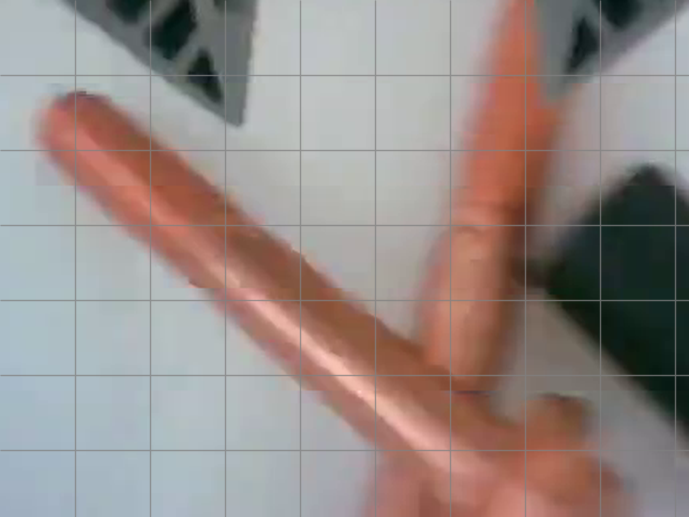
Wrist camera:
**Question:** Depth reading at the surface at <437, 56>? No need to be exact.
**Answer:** I'd say 6 in.

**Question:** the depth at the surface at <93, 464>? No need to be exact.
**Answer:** That's 7 in.

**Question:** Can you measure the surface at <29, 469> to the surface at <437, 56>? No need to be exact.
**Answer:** The distance is about 5 in.

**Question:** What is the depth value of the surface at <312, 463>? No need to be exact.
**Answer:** That's 7 in.

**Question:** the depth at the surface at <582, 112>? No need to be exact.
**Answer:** Depth: 6 in.

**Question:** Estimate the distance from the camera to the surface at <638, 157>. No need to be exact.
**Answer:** Looks like 7 in.

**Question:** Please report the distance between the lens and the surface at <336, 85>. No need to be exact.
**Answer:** I'd say 6 in.

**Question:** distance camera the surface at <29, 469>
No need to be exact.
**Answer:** The surface at <29, 469> sits about 7 in away.

